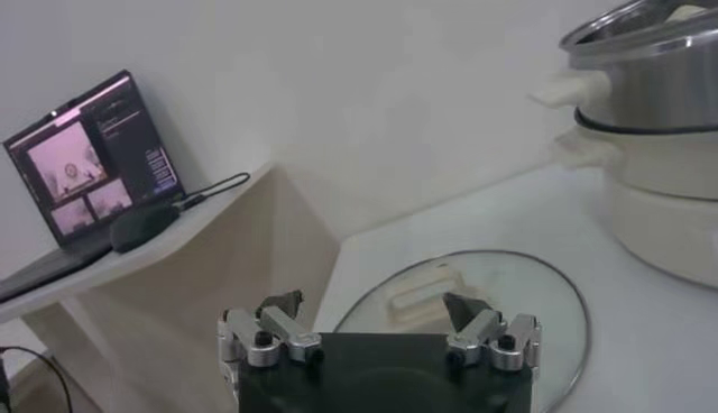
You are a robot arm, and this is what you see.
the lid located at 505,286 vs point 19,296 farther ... Point 19,296.
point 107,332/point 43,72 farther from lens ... Point 107,332.
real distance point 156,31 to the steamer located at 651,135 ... 73 cm.
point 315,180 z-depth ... 71 cm.
